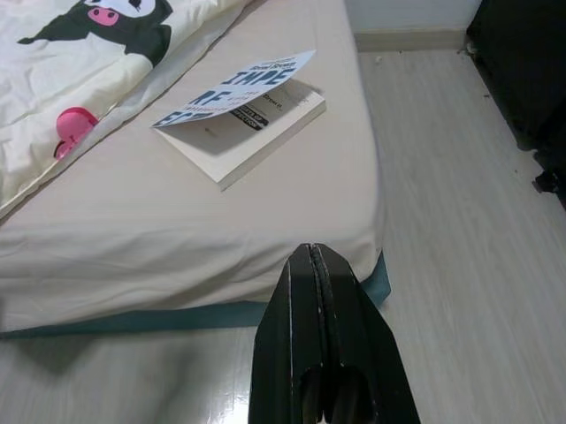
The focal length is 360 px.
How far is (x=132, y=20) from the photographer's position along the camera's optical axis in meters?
0.534

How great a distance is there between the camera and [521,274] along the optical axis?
80.7 cm

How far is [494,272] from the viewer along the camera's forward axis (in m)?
0.810

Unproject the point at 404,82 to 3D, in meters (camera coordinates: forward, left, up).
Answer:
(1.113, -0.376, 0.403)

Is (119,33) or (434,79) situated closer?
(119,33)

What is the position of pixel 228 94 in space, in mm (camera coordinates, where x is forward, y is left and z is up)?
(483, 71, 159)

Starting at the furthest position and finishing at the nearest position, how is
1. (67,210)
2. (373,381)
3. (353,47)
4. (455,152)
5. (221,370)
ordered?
(455,152) > (221,370) > (353,47) > (67,210) > (373,381)

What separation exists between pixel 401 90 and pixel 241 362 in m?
0.882

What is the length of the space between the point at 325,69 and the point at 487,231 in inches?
22.76

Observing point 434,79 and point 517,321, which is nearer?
point 517,321

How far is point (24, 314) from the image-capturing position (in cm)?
47.9

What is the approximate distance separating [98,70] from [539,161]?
3.363 feet

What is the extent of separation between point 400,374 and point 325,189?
0.392m

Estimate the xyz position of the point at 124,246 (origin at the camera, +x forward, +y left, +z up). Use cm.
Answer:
(41.8, 18.0, -3.8)

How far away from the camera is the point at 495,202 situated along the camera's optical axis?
0.894 meters

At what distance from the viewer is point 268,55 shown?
22.89 inches

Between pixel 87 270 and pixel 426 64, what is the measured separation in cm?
114.3

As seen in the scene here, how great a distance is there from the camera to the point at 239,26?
0.626 metres

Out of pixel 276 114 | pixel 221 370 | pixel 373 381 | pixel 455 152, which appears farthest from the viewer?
pixel 455 152

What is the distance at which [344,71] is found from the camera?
558 millimetres

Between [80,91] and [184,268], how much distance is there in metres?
0.258

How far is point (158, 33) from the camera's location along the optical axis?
1.701 ft

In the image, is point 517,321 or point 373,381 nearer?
point 373,381
